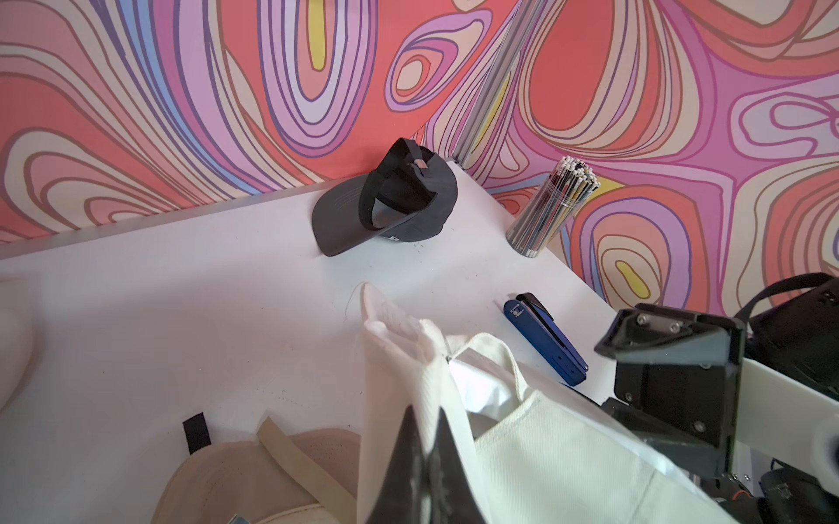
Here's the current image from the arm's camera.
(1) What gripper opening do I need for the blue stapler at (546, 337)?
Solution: 51 millimeters.
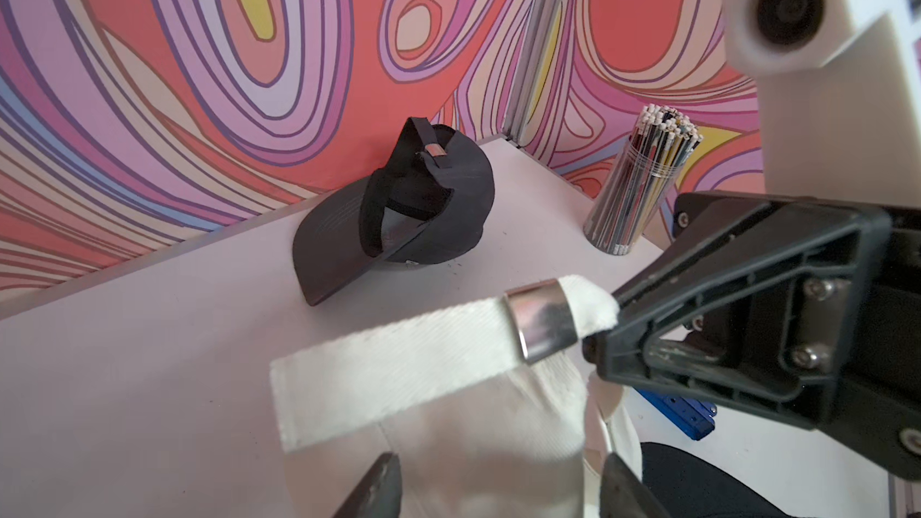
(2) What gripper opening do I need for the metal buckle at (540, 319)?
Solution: 16 millimeters.
